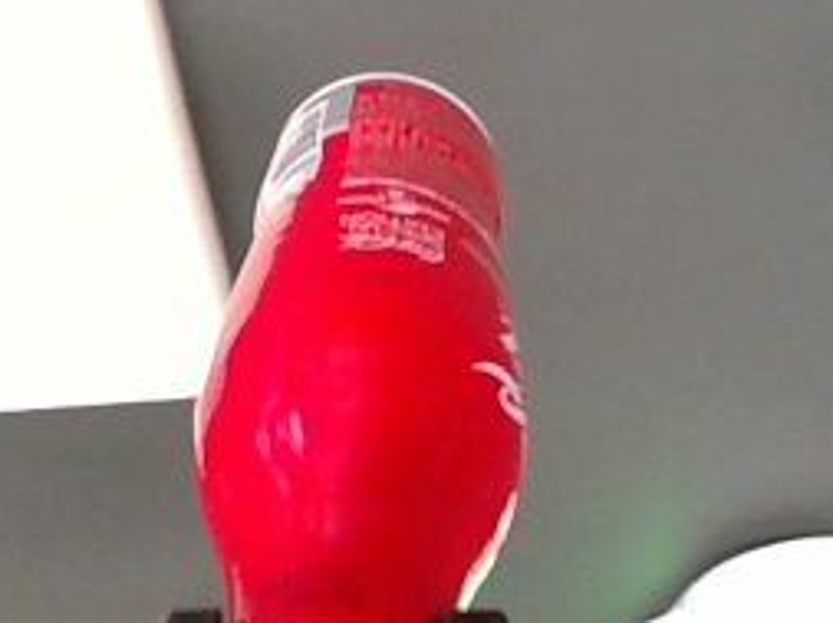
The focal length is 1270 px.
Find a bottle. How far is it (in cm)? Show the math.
Pixel: (357, 423)
Opposite edges: (205, 514), (508, 514)
Apparent span = 508 - 205 = 303 px
Physical span ≈ 4.0 cm
Depth = focal length × physical span / apparent span = 1270 × 4.0 / 303 = 16.8 cm
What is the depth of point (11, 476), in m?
0.69
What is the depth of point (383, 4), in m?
0.55
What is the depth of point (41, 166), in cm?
60.3
